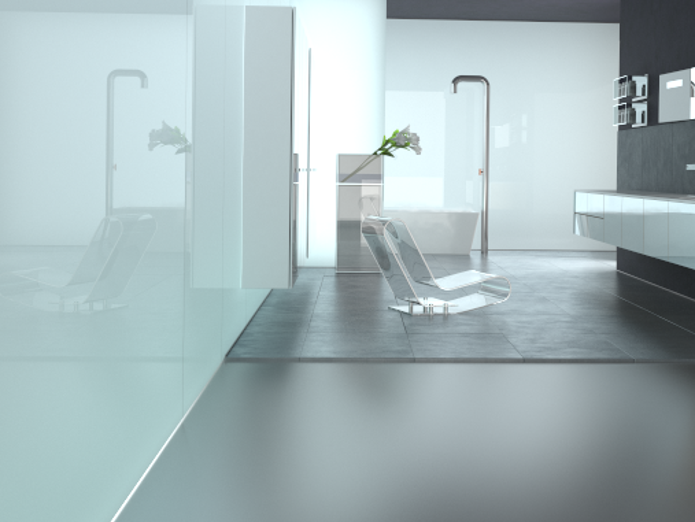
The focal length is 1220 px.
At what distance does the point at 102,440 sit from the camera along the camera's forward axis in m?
4.42

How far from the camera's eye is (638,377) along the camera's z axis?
7.82 metres

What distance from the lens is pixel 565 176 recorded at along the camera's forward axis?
19.8 metres

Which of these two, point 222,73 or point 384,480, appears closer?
point 384,480

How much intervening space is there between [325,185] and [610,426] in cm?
1002

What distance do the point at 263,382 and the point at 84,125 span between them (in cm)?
380

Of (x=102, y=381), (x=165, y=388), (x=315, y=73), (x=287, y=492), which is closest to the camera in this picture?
(x=102, y=381)

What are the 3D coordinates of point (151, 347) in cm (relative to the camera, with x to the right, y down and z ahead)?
(-85, 37, 543)

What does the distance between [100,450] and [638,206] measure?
8249mm

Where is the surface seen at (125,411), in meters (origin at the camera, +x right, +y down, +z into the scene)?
(-0.86, 0.58, 4.85)

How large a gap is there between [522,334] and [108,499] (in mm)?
5592

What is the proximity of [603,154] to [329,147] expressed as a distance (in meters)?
5.87

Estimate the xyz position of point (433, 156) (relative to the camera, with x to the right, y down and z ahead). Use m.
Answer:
(1.42, -1.71, 19.81)

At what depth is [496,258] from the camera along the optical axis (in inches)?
712

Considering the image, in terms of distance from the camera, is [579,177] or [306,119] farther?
[579,177]

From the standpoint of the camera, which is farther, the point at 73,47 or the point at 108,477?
the point at 108,477

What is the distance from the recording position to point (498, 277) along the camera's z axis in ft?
37.0

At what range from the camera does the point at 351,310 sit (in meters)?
11.3

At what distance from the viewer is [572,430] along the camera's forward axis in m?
6.22

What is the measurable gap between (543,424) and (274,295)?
6462 mm

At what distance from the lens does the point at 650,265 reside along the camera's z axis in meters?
14.2

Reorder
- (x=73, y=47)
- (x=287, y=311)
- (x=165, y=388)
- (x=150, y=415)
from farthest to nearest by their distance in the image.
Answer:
(x=287, y=311)
(x=165, y=388)
(x=150, y=415)
(x=73, y=47)

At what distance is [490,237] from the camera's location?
19905 mm
